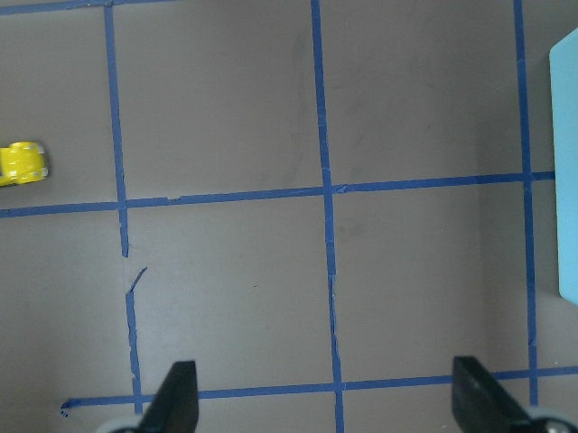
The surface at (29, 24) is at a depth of 48.8 centimetres.
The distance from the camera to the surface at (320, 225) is 50.2 centimetres.
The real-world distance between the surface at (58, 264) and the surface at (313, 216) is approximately 31.5 centimetres.
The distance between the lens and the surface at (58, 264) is 50.5 centimetres.
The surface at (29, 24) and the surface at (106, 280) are 31.6 centimetres apart.
